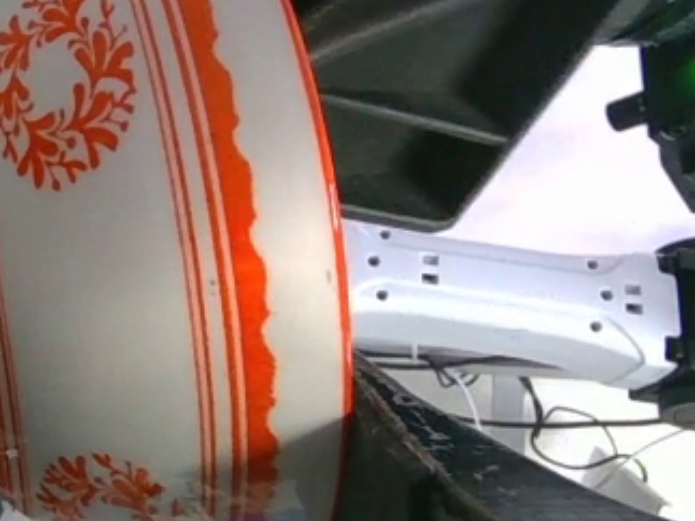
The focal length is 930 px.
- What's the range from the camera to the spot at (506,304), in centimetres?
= 50.7
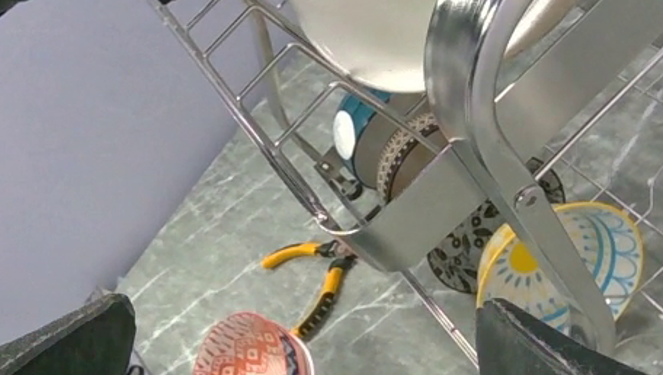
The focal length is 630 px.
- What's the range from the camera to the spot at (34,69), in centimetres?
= 70.7
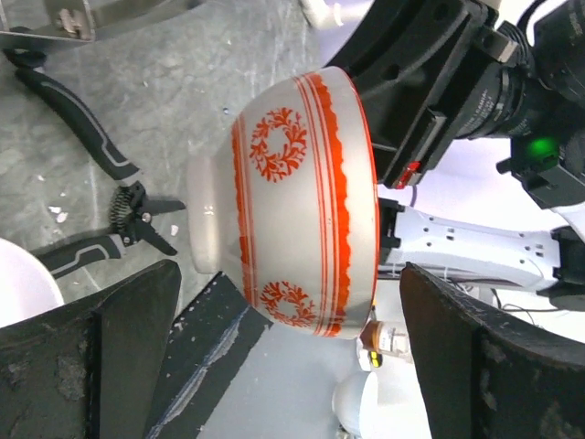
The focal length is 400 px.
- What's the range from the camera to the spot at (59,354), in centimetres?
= 7.8
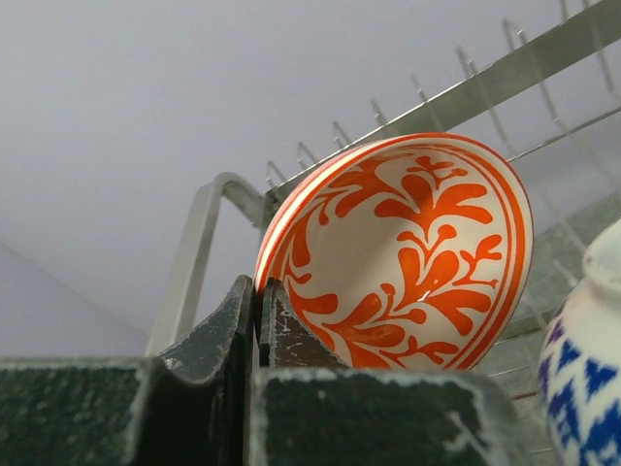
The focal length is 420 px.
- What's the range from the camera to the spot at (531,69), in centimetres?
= 27.3
